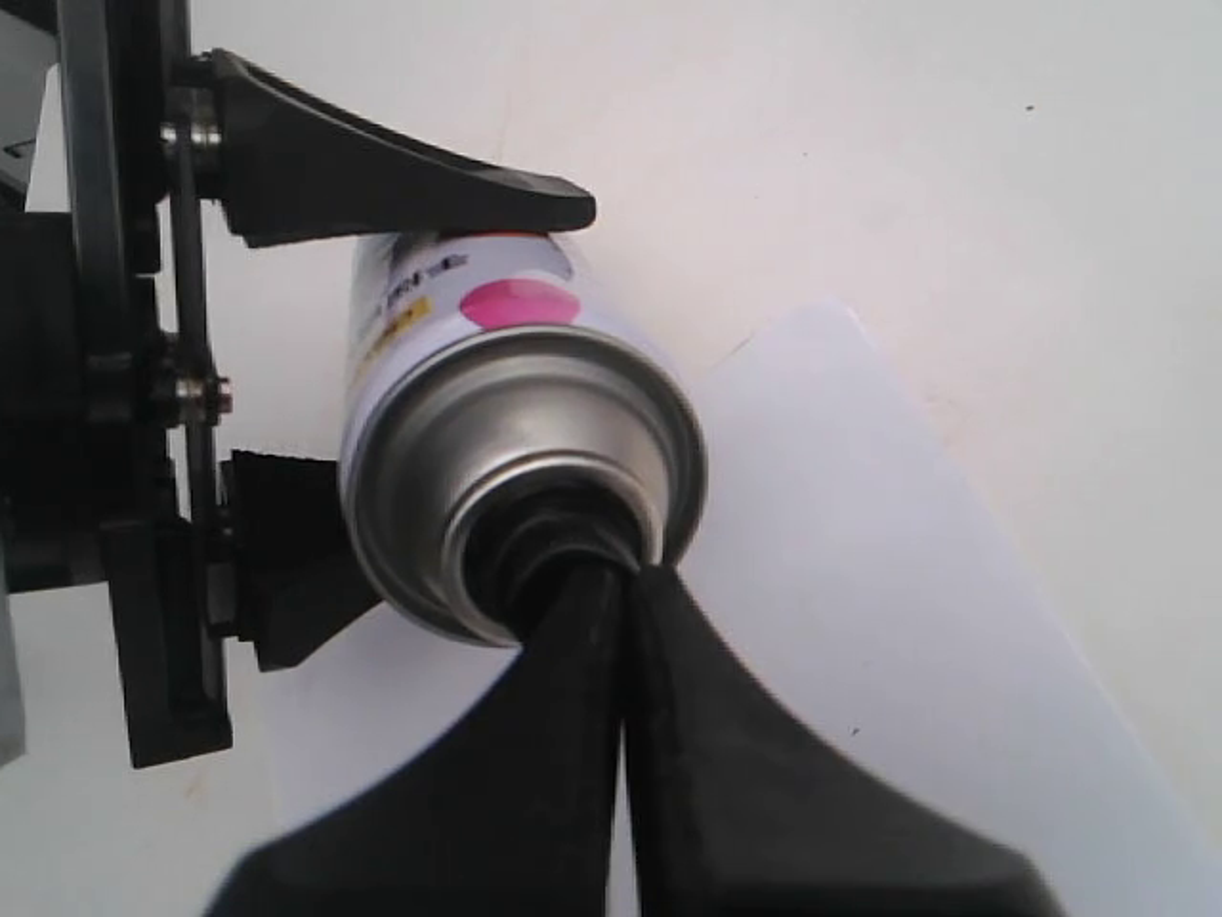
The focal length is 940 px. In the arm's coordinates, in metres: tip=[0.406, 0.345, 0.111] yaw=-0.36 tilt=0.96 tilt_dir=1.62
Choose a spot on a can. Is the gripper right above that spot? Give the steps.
Can: pixel (516, 415)
Going straight down, the gripper lands at: (861, 798)
Gap right in the picture ≈ -0.012 m
Gap up in the picture ≈ 0.036 m
Picture right, in the arm's axes = (cos(yaw), sin(yaw)) = (cos(-0.36), sin(-0.36)) = (0.936, -0.352)
Picture up, in the arm's axes = (-sin(yaw), cos(yaw)) = (0.352, 0.936)
Move = gap right * picture right + gap up * picture up = -0.012 * (0.936, -0.352) + 0.036 * (0.352, 0.936) = (0.001, 0.038) m
New position = tip + move = (0.406, 0.345) + (0.001, 0.038) = (0.407, 0.383) m
Length of the move = sqrt(0.001^2 + 0.038^2) = 0.038 m
Lined up (within 0.02 m)? 0.038 >= 0.02, so no
